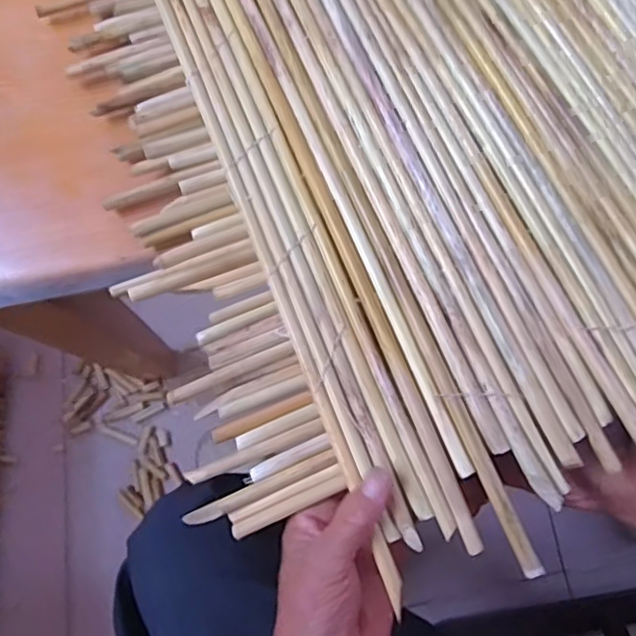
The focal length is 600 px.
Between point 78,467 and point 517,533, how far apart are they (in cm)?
64.6

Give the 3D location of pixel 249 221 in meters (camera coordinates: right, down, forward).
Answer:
(-0.041, -0.064, 0.392)

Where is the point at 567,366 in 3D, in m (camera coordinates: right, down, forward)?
(0.151, 0.028, 0.346)

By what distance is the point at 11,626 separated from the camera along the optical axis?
0.786m

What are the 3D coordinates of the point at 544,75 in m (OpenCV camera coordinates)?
(0.163, -0.173, 0.398)

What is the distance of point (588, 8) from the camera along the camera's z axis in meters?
0.406

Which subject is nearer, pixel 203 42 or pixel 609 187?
pixel 609 187

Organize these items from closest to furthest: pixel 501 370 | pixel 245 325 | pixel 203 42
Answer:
pixel 501 370, pixel 245 325, pixel 203 42

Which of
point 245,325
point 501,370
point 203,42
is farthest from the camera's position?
point 203,42

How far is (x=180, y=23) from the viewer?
43.2cm

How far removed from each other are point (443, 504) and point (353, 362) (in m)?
0.094

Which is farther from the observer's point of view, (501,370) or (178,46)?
(178,46)

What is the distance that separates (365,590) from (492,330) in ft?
0.527

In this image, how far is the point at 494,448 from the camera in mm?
338

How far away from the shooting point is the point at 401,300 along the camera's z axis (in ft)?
1.206

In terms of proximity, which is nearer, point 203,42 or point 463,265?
point 463,265

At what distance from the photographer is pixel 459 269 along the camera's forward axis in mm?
366

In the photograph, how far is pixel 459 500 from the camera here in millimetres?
329

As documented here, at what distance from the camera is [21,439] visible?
827 mm

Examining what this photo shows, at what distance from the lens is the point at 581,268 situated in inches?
14.21

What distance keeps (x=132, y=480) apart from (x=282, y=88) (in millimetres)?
561

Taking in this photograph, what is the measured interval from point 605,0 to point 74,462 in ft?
2.560

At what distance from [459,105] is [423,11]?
8.3 cm
